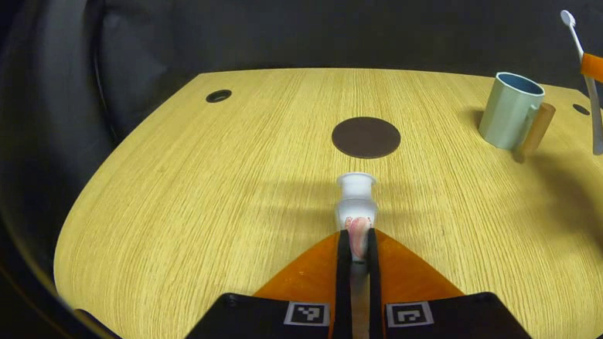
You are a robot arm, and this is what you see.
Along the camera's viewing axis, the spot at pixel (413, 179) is 28.0 cm out.
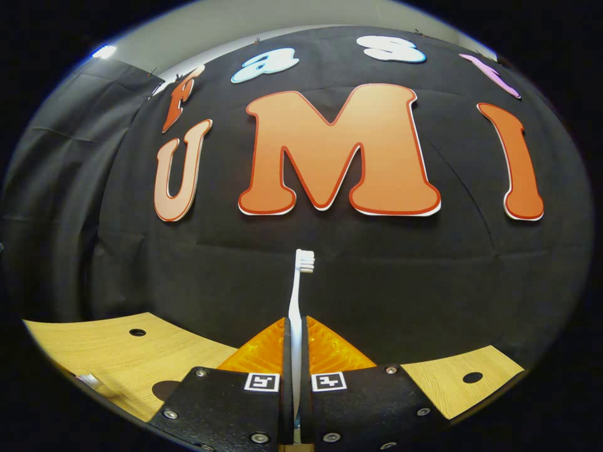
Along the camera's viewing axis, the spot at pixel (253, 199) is 37.6 cm out.
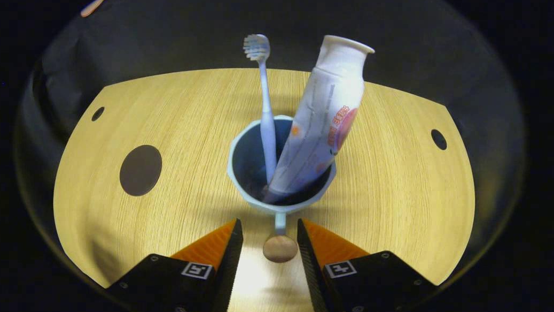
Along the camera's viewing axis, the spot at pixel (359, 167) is 23.1 cm out.
